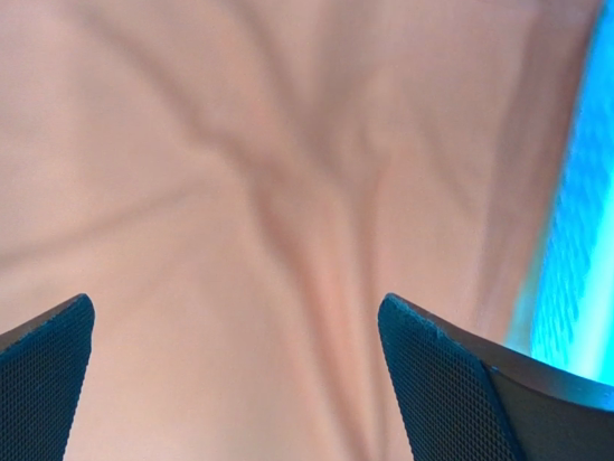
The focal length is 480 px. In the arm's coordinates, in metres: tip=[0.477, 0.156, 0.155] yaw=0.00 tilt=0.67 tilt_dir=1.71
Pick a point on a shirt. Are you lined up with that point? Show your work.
Shirt: at (161, 177)
Where the gripper would land if lowered straight down: (266, 219)
Error right in the image ≈ -0.063 m
Error up in the image ≈ 0.025 m
Image right, in the arm's axes = (cos(yaw), sin(yaw)) = (cos(0.00), sin(0.00)) = (1.000, 0.000)
Image up, in the arm's axes = (-sin(yaw), cos(yaw)) = (0.000, 1.000)
Move = error right · image right + error up · image up = -0.063 · (1.000, 0.000) + 0.025 · (0.000, 1.000) = (-0.063, 0.025) m
Goal = tip + move = (0.477, 0.156) + (-0.063, 0.025) = (0.414, 0.181) m
Distance to move = √((-0.063)² + 0.025²) = 0.068 m
Lined up (within 0.02 m)? 0.068 ≥ 0.02, so no
